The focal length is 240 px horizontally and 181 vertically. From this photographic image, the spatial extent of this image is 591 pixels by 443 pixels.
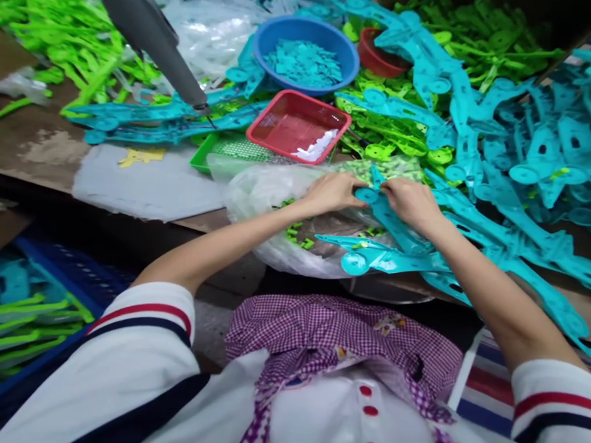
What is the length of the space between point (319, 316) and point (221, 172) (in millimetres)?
381

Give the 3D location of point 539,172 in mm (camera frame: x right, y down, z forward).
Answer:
(377, -97, 305)

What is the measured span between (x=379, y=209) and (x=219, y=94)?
42.3 centimetres

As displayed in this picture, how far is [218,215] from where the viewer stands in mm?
459

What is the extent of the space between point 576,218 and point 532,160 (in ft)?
0.614

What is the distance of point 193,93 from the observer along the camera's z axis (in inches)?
13.89

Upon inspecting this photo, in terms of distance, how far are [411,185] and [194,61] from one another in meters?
0.588

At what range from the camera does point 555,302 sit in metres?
0.342

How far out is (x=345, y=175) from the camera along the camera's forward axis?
357 mm

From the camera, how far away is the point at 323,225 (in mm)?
446

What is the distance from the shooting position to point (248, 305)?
56.5 centimetres

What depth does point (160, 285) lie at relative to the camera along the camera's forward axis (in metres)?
0.299

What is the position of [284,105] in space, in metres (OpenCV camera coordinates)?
(-0.021, -0.306, 0.468)

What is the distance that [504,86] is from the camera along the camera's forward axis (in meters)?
0.425

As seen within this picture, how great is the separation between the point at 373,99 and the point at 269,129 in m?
0.210

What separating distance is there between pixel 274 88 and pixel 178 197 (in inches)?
13.52

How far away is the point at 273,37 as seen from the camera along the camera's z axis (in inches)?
16.96

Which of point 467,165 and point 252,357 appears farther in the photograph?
point 467,165

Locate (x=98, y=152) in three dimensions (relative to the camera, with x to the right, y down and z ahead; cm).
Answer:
(-36.9, -17.8, 52.4)

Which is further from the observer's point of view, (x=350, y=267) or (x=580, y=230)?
(x=580, y=230)

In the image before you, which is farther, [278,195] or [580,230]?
[580,230]
